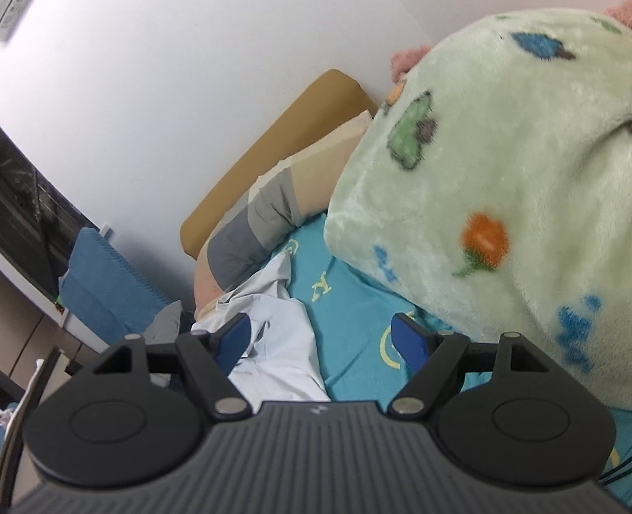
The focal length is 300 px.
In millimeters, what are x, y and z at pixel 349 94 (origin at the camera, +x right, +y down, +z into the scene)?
(106, -518, 871)

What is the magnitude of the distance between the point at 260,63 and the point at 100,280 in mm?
1085

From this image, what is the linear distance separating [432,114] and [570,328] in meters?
0.209

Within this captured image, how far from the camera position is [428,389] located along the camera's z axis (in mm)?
62

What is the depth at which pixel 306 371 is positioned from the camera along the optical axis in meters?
0.402

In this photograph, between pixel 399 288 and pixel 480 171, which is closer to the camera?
pixel 480 171

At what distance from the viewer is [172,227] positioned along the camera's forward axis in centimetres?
118.2

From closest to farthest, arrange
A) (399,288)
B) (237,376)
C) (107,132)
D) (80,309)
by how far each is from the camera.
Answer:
(399,288), (237,376), (107,132), (80,309)

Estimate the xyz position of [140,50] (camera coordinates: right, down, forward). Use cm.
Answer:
(-64.7, -74.5, 78.0)

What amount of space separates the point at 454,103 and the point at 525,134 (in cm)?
7.0

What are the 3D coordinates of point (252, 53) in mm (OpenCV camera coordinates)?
(-223, -695, 858)

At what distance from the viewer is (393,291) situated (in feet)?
1.286

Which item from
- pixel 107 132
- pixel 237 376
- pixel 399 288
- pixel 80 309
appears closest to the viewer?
pixel 399 288

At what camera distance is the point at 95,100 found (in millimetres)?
846

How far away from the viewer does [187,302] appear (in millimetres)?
1385

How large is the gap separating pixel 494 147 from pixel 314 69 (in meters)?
0.928

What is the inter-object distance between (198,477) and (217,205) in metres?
1.046

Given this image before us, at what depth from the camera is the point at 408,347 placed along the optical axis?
109mm

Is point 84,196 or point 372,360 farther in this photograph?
point 84,196

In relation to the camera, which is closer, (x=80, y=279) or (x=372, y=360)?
(x=372, y=360)

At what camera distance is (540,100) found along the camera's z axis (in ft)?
0.508

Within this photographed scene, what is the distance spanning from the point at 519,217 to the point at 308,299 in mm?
396

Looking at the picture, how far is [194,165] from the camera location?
1.054 m
